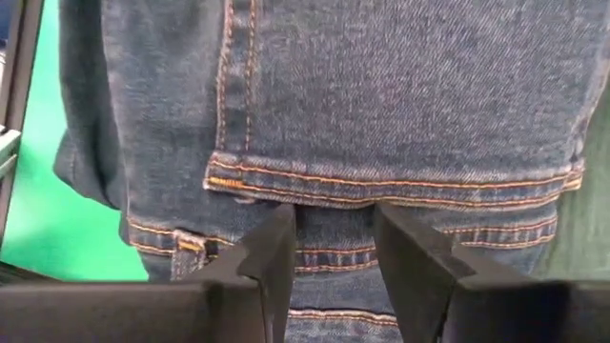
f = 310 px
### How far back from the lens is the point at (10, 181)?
24.4 cm

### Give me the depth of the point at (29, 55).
22.2 cm

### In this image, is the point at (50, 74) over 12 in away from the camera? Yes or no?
no

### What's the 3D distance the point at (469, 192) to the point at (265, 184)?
7.1 cm

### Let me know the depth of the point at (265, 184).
10.6 cm

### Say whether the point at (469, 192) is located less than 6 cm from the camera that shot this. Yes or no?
no

